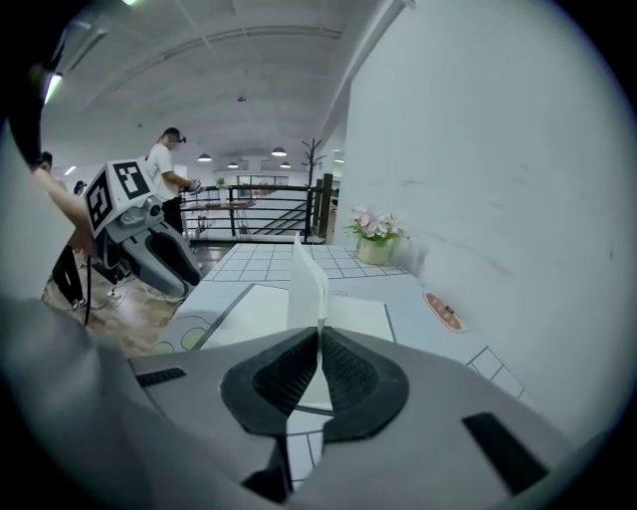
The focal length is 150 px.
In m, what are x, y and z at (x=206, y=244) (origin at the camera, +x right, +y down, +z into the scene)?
(-1.933, -0.180, 2.150)

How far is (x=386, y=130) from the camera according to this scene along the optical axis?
57.4 cm

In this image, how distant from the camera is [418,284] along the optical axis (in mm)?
386

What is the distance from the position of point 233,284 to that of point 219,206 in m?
1.913

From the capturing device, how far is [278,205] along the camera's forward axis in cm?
257.2

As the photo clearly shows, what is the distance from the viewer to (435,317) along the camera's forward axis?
26.8 cm

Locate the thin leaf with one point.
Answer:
(306, 284)

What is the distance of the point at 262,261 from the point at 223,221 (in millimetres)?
2489

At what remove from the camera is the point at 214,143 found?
345.7 centimetres

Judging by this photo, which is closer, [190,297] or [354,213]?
[190,297]

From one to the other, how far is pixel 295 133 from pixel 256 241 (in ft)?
11.044

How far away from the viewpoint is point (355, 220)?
17.73 inches

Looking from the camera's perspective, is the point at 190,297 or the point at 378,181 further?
the point at 378,181

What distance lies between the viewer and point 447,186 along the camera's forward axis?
0.317 metres

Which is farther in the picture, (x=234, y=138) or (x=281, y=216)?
(x=234, y=138)

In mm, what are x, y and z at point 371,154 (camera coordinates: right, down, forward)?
(290, -580, 745)

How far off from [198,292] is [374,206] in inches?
31.44

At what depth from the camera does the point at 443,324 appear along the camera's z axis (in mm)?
248
